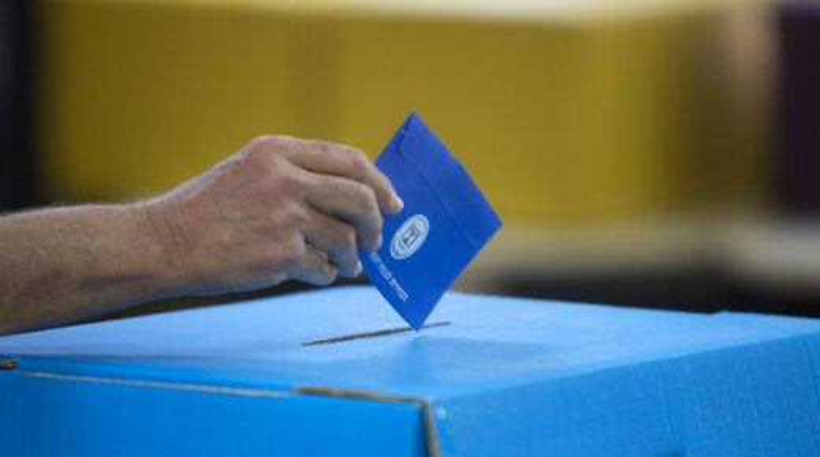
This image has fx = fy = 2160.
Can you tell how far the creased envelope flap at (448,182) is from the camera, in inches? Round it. Maybe 52 in.
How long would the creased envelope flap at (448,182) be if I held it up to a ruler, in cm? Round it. Roughly 9 cm at its longest.
